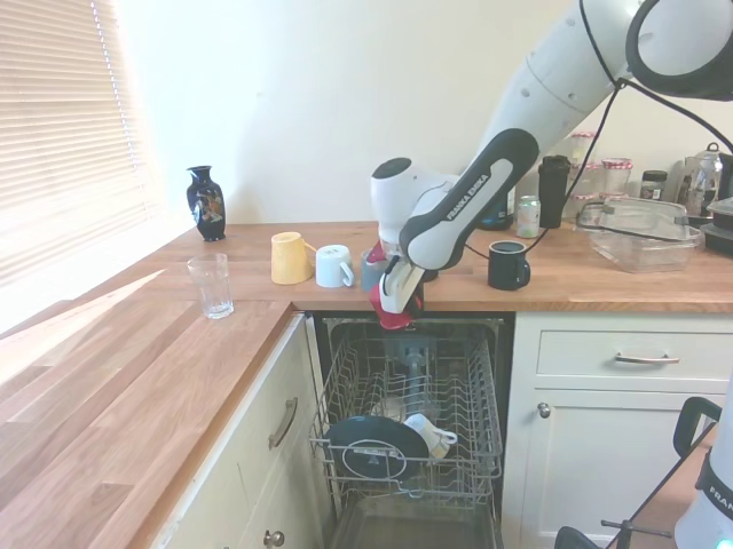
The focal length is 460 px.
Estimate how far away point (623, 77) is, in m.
0.519
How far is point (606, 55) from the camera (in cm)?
50.5
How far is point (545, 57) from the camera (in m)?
0.540
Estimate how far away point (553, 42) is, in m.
0.533
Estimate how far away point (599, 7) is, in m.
0.493
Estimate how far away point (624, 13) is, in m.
0.483
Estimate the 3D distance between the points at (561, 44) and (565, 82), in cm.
4.3
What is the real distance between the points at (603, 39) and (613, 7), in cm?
3.1
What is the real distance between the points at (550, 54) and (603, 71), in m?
0.062
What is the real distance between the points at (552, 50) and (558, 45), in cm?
0.8
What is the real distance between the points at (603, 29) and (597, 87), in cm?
6.2
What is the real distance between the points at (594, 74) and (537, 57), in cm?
7.1
